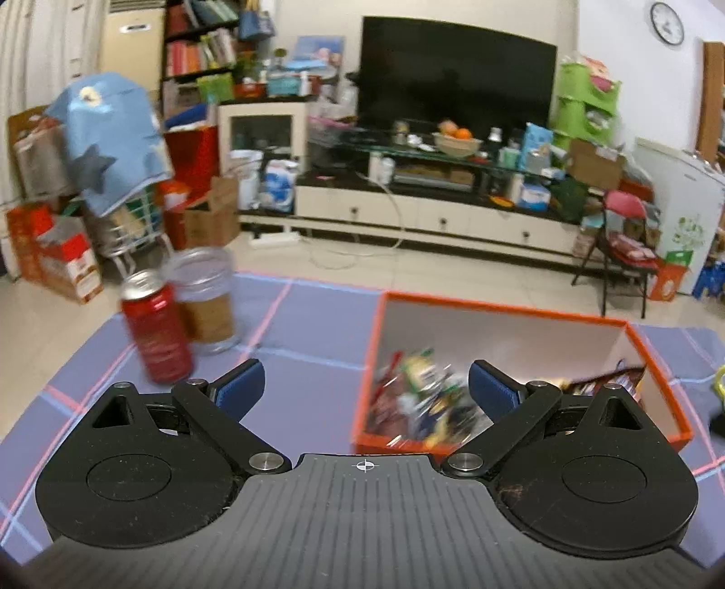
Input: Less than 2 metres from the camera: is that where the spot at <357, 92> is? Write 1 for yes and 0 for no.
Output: 1
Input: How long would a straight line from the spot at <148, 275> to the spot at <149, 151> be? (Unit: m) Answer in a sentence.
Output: The distance of the spot at <148, 275> from the spot at <149, 151> is about 1.10 metres.
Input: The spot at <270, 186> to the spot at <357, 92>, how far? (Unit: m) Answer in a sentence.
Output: Going straight from the spot at <270, 186> to the spot at <357, 92> covers 0.67 metres.
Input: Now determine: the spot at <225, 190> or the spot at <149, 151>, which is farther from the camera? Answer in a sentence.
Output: Of the spot at <225, 190> and the spot at <149, 151>, the camera is farther from the spot at <225, 190>.
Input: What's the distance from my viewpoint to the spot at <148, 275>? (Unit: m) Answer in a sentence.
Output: Looking through the camera, the spot at <148, 275> is about 0.29 metres away.
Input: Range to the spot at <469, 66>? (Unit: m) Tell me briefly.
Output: The depth of the spot at <469, 66> is 1.38 metres.
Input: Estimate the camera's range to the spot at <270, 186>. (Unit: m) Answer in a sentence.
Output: Measured from the camera, the spot at <270, 186> is 1.56 metres away.
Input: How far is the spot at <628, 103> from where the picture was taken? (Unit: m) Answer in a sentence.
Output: Seen from the camera, the spot at <628, 103> lies at a depth of 1.48 metres.
